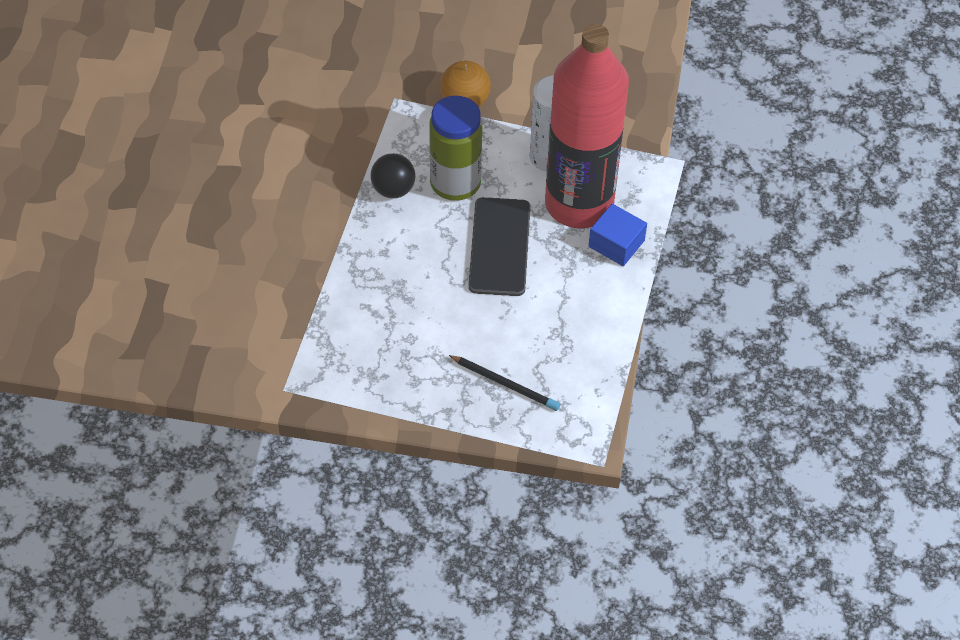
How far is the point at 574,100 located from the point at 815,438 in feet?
3.18

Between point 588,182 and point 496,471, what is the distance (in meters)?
0.73

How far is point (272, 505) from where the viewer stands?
289.7cm

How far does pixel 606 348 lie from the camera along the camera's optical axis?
230.9cm

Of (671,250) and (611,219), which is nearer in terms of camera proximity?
(611,219)

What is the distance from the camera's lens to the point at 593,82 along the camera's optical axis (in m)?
2.20

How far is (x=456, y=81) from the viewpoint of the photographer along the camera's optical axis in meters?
2.47

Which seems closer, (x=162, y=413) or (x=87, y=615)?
(x=162, y=413)

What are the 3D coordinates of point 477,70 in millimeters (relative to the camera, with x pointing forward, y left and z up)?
(2474, 3, 321)

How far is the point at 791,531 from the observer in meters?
2.89

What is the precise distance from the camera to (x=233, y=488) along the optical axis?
2.91 meters

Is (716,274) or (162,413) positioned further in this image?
(716,274)

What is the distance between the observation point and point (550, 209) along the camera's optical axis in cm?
241.1

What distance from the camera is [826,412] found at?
3003mm

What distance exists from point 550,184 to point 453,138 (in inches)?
5.50

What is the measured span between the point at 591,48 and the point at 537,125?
0.760 ft

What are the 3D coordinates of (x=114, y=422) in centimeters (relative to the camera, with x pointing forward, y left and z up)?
(297.3, 56.5, -15.9)

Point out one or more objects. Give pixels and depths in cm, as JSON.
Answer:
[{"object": "ball", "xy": [392, 175], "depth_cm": 238.5}, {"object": "bottle", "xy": [585, 131], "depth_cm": 225.0}]
